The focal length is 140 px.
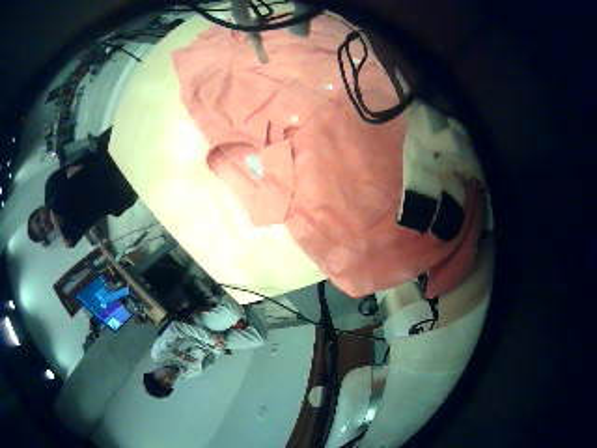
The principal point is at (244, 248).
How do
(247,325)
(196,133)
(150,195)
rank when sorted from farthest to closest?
(247,325)
(150,195)
(196,133)

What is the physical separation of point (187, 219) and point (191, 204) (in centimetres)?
4.8

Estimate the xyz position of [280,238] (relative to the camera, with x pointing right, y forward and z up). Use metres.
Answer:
(0.074, 0.274, 0.021)

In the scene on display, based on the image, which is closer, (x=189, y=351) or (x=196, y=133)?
(x=196, y=133)

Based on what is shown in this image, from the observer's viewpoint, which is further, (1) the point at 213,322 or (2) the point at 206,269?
(1) the point at 213,322

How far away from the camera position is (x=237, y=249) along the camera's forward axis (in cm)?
33.3

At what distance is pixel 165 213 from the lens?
36.3 cm

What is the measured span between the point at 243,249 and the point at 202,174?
0.187 m

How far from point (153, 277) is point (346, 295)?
7.443ft

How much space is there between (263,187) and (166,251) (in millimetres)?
1160

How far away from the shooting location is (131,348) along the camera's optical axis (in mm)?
1380

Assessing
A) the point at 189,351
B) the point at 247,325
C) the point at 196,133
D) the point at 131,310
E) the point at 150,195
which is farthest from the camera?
the point at 131,310

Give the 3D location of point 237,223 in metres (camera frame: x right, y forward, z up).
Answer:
(-0.013, 0.292, 0.054)

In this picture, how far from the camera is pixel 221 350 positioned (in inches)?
42.47

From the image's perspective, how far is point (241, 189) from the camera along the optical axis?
213 millimetres

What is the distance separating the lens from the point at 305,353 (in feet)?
4.005

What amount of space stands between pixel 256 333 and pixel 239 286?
3.022ft

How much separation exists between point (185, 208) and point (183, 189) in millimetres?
47

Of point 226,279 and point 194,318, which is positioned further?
point 194,318

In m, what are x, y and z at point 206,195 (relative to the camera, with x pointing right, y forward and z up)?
(-0.081, 0.282, 0.115)

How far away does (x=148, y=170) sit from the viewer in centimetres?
29.8

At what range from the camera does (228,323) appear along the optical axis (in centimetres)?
101.4

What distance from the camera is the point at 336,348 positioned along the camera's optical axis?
18.9 centimetres
